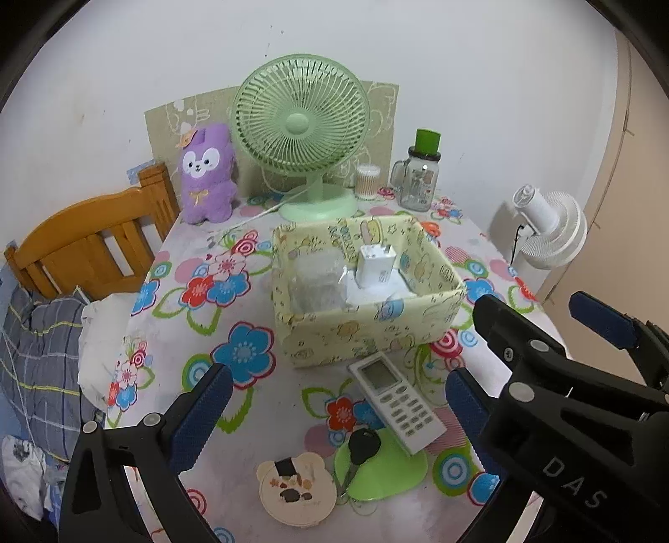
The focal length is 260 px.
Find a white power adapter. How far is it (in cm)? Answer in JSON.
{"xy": [375, 261], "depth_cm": 33.5}
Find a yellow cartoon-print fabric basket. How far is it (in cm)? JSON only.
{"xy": [326, 336], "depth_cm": 24.0}
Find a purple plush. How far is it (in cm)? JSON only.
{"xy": [208, 159], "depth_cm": 43.0}
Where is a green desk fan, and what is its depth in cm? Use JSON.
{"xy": [300, 112], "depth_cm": 29.8}
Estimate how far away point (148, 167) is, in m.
0.44
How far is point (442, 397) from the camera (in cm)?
26.5
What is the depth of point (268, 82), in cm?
26.3
